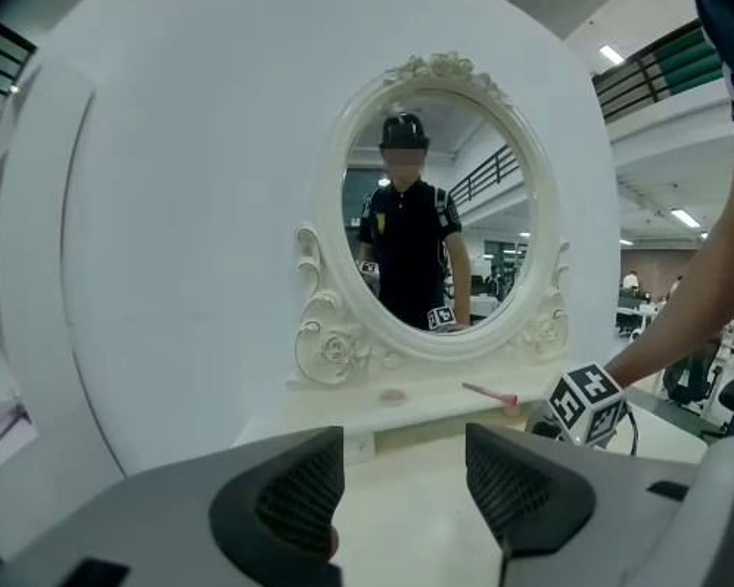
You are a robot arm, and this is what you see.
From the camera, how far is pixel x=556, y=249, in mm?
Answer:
approximately 418 millimeters
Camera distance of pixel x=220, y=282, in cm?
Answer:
approximately 44.7 centimeters
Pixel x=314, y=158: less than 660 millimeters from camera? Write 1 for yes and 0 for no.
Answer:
1
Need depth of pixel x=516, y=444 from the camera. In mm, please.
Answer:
approximately 53 millimeters
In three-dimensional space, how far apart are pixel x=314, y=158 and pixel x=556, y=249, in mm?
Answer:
approximately 568 millimeters
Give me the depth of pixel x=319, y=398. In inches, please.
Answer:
approximately 16.2 inches
